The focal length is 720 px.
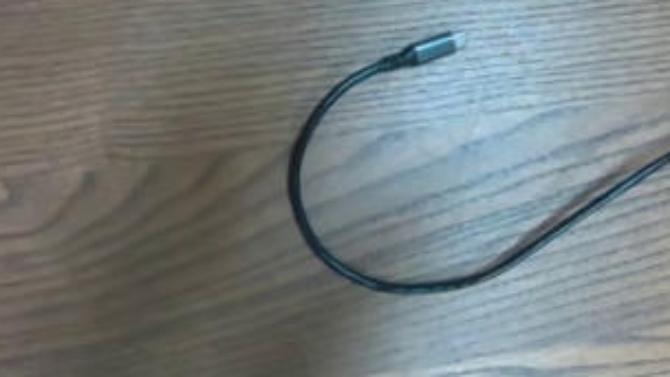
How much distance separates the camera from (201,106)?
0.356 m

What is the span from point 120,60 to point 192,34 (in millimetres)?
36

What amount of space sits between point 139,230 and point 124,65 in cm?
7.9

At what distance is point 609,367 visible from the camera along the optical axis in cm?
35.5

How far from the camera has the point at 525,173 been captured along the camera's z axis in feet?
1.153

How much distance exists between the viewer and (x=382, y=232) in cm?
35.6

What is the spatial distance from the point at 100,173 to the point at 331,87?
0.381 feet

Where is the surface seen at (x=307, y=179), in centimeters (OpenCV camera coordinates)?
(-1.2, -0.4, 35.6)

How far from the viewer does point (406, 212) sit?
0.355 meters

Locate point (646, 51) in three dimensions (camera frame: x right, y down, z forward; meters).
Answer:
(0.159, -0.070, 0.346)

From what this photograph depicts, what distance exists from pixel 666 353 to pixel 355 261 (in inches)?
6.66

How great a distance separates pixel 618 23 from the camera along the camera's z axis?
34.6cm

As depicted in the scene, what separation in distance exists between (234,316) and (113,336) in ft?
0.188

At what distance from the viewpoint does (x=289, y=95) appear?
1.163ft

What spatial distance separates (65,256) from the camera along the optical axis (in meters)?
0.362

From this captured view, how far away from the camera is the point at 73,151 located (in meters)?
0.360

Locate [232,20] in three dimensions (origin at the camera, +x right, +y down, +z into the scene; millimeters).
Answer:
(-48, -80, 354)

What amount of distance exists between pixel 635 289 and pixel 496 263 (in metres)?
0.075
